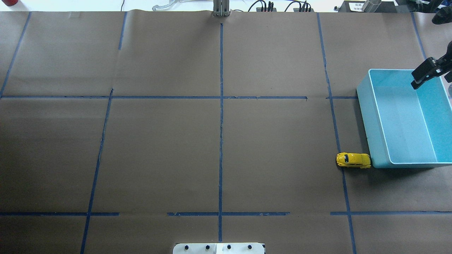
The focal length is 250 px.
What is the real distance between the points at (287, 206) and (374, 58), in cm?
68.0
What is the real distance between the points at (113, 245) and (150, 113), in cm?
42.7
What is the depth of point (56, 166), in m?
0.797
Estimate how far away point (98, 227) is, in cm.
73.9
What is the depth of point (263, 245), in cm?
72.1
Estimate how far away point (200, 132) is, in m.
0.851
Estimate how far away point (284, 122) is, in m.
0.864
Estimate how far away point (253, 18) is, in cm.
102.8
